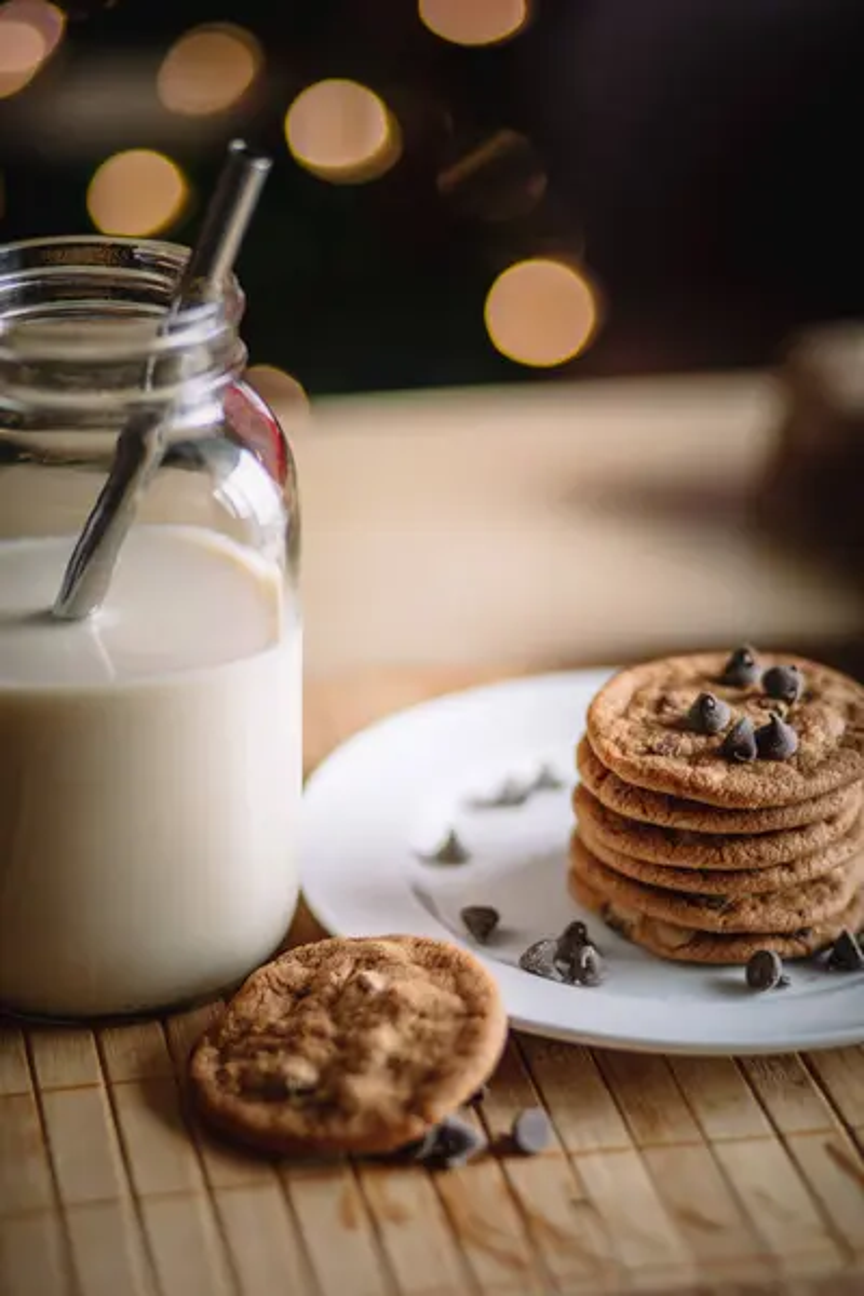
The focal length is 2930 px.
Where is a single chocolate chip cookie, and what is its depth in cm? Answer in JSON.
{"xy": [351, 1046], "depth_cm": 57.9}
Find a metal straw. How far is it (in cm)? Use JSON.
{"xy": [147, 422], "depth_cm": 58.4}
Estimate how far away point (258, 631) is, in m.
0.610
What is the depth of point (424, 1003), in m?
0.589
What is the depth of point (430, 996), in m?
0.591
